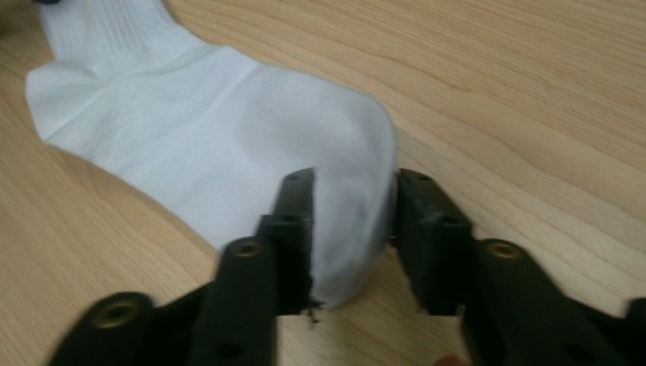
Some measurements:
Operator: Is the surface at [259, 19] further away from the camera than the surface at [60, 266]?
Robot: yep
Operator: Estimate the real-world distance between the surface at [506, 180] and the surface at [122, 20]. Report lengths in millimetres.
Robot: 219 millimeters
Operator: What's the depth to the surface at [346, 159] in millimetres?
Robot: 115 millimeters
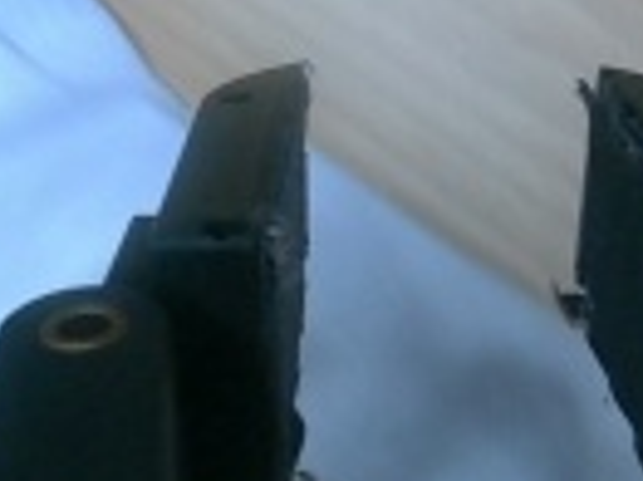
Operator: Is the surface at [355, 311] further away from the camera than the surface at [2, 419]?
Robot: yep
Operator: Estimate the real-world distance between the surface at [370, 7] and the surface at [2, 419]. Report lengths in millimetres.
Robot: 137 millimeters
Operator: What's the depth to the surface at [311, 41] in millimetres?
Robot: 188 millimeters
